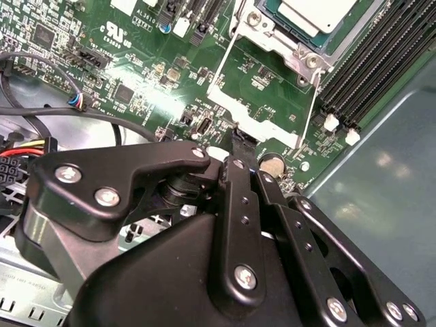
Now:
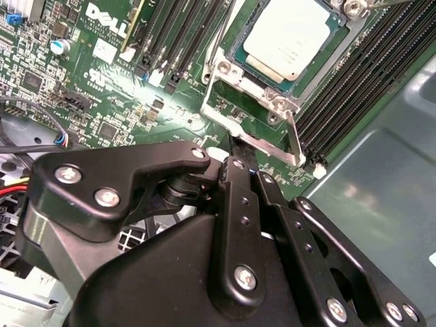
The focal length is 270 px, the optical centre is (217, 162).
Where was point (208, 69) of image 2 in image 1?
[236, 21]
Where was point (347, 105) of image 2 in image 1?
[383, 63]
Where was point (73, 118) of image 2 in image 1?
[87, 79]
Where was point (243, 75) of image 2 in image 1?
[274, 28]
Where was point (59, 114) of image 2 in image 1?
[72, 74]
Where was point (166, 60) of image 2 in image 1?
[191, 11]
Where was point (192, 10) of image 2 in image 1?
out of view
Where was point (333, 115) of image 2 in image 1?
[368, 75]
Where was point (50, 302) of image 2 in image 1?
hidden
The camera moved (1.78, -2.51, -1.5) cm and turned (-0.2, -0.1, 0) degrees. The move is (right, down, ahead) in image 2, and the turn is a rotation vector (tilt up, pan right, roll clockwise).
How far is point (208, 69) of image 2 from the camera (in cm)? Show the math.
Match in image 1: (236, 21)
Lens distortion: small
Without the rotation = (236, 21) rotated by (0.2, 0.1, 0) degrees = (237, 20)
Shift in y = 20 - 69 = -49 px
Pixels from centre = 20 - 162 = -142 px
Depth = (focal length * move down - pixels from centre * move ahead) / shift = (270 * (-2.51) - (-142) * (-1.5)) / (-49) = (-677.7 - 213) / (-49) = -890.7 / (-49) = 18.2 cm
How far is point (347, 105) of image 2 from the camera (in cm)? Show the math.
Match in image 1: (383, 63)
Lens distortion: small
Without the rotation = (383, 63) rotated by (0.2, 0.1, 0) degrees = (384, 62)
Shift in y = 62 - 105 = -43 px
Pixels from centre = 62 - 162 = -100 px
Depth = (focal length * move down - pixels from centre * move ahead) / shift = (270 * (-2.51) - (-100) * (-1.5)) / (-43) = (-677.7 - 150) / (-43) = -827.7 / (-43) = 19.2 cm
